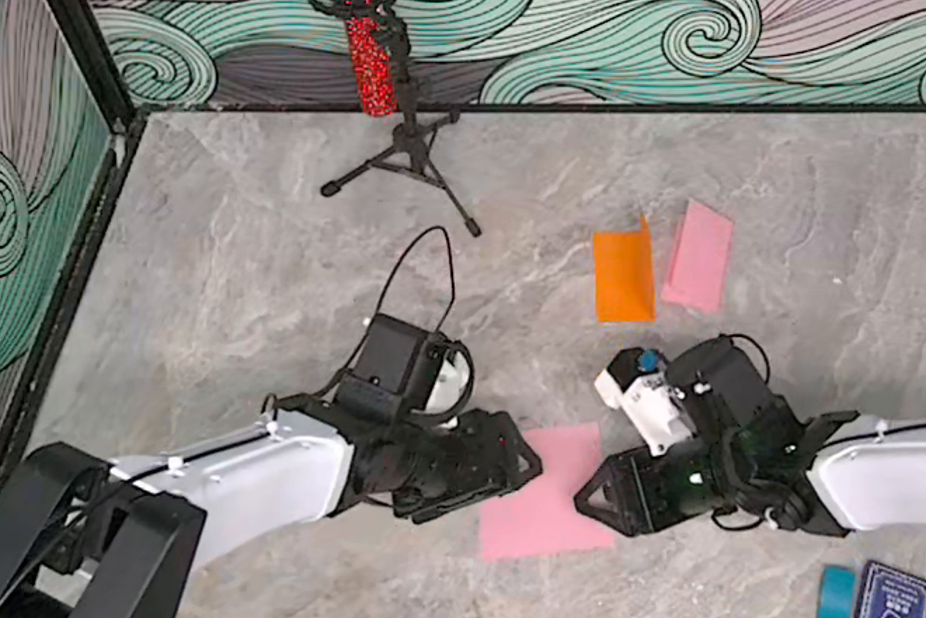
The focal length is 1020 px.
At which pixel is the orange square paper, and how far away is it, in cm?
(623, 271), 107.7 cm
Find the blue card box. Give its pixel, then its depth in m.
(898, 610), 0.840 m
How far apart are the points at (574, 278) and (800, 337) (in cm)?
23.9
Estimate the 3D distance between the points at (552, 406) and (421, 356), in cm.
25.7
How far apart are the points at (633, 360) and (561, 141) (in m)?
0.404
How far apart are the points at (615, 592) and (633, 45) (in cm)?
62.3
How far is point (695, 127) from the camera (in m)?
1.224
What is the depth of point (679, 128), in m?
1.228
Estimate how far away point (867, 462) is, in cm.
63.4
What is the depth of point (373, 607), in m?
0.860
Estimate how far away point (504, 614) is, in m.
0.857
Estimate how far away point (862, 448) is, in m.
0.650
